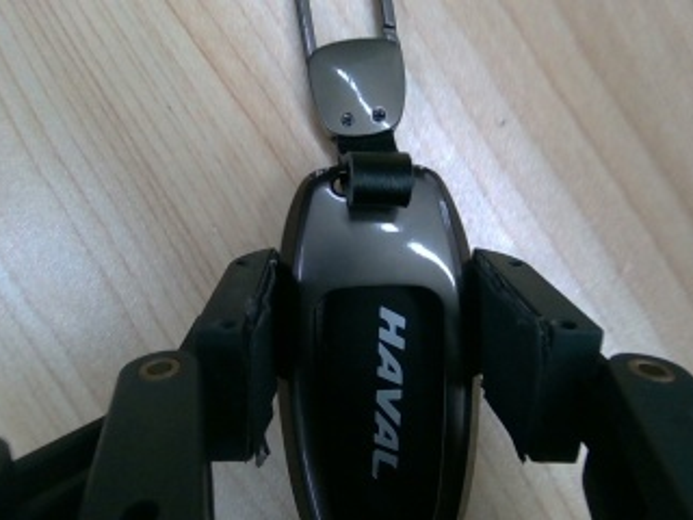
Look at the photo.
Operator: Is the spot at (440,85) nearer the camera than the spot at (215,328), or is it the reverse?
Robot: The spot at (215,328).
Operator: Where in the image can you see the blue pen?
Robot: Not in frame.
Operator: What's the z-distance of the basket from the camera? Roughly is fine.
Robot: No basket in this image.
